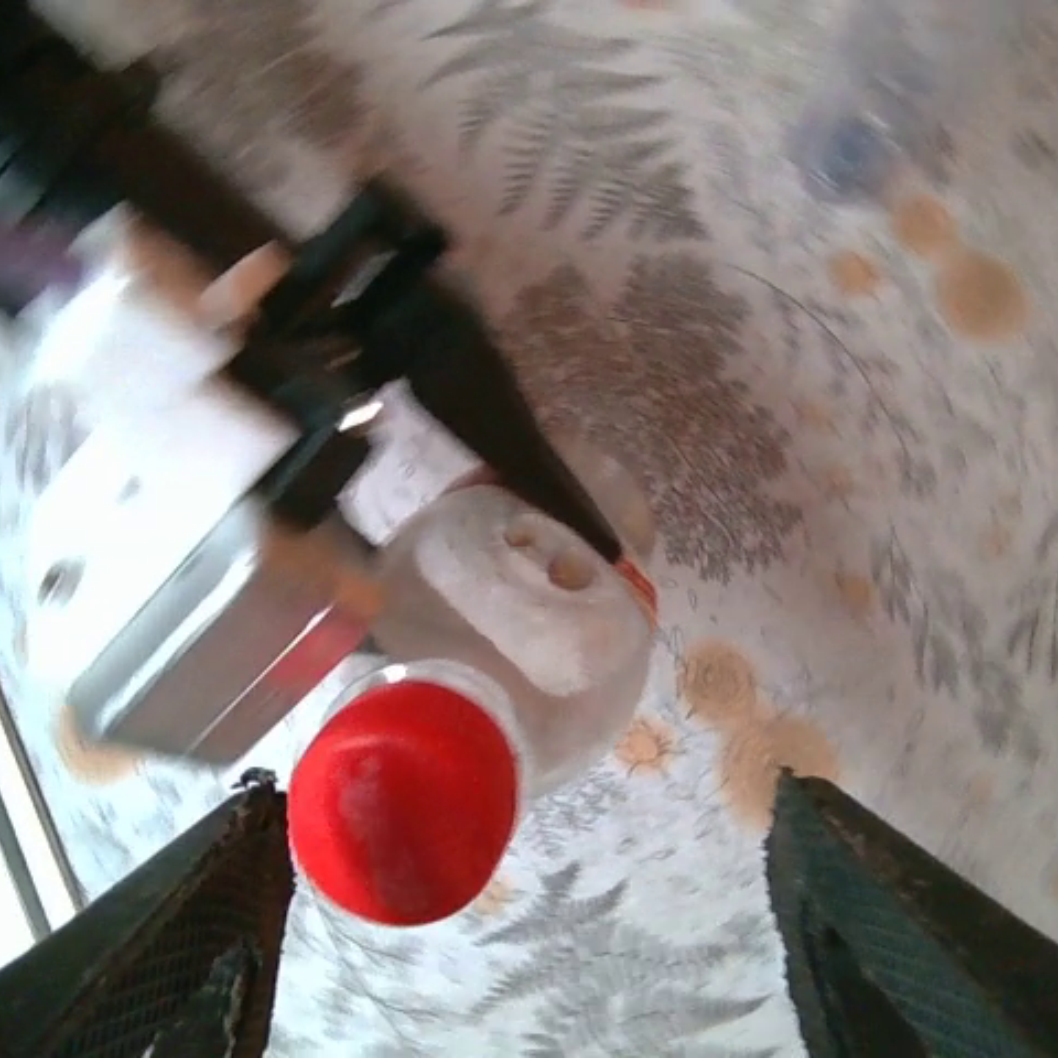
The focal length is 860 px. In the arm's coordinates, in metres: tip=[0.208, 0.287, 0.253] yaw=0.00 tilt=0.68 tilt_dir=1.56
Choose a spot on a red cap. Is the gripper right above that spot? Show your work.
Red cap: at (404, 799)
Going straight down, the gripper lands at: (528, 809)
Offset right in the picture ~ -0.015 m
Offset up in the picture ~ 0.001 m
Picture right, in the arm's axes = (cos(yaw), sin(yaw)) = (cos(0.00), sin(0.00)) = (1.000, 0.000)
Picture up, in the arm's axes = (-sin(yaw), cos(yaw)) = (0.000, 1.000)
Move = offset right * picture right + offset up * picture up = -0.015 * (1.000, 0.000) + 0.001 * (0.000, 1.000) = (-0.015, 0.001) m
New position = tip + move = (0.208, 0.287) + (-0.015, 0.001) = (0.193, 0.288) m
Length of the move = sqrt((-0.015)**2 + 0.001**2) = 0.015 m
Lined up (within 0.02 m)? 0.015 < 0.02, so yes
